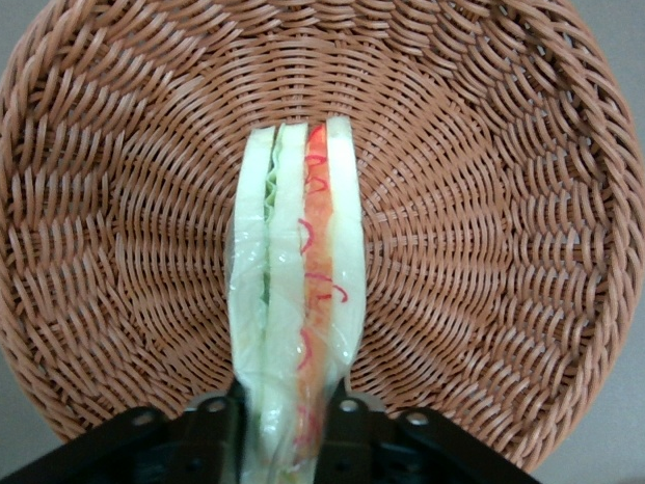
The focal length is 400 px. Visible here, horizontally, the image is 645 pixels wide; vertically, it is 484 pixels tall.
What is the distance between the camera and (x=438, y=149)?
20.7cm

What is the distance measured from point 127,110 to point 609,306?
24.2 cm

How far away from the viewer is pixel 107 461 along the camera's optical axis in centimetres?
9.5

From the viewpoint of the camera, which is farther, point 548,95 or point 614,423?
point 614,423

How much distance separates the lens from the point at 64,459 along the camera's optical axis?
9.4 centimetres

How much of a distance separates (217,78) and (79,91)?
0.205ft

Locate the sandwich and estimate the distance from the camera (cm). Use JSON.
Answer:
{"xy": [296, 303], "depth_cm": 13.6}

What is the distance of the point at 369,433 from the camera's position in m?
0.104

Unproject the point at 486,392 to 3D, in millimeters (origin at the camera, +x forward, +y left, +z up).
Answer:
(212, -87, -80)

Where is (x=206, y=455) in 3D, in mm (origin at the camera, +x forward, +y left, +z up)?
(90, 26, -48)

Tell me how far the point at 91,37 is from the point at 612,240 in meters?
0.237

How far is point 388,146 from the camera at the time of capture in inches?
8.22

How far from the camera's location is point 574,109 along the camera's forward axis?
0.166m

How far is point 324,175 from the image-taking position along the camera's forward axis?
0.513 feet

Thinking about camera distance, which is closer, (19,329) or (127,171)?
(19,329)

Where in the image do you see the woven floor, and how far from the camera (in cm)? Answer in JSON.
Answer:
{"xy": [478, 220], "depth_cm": 21.3}

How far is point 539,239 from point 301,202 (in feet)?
0.422

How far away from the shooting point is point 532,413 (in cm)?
19.0

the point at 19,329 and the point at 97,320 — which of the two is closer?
the point at 19,329
